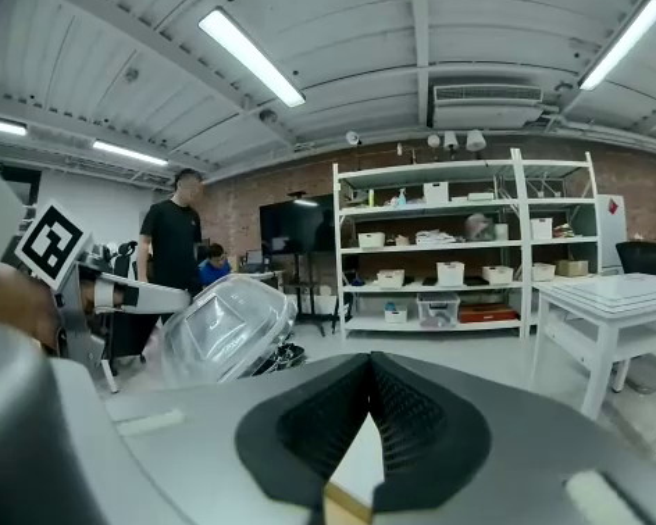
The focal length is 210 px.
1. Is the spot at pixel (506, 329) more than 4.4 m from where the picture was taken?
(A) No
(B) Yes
A
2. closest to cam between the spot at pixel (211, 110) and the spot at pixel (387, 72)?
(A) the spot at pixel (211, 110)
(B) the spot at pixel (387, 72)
B
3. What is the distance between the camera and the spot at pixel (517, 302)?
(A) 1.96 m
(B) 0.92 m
A
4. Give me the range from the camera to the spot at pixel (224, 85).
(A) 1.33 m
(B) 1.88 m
B
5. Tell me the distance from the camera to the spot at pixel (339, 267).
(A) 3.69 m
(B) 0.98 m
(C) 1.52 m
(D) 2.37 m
D
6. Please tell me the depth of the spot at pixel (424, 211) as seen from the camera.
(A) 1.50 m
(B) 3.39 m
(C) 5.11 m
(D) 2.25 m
D
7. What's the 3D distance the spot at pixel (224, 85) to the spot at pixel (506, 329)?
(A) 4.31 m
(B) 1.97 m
A
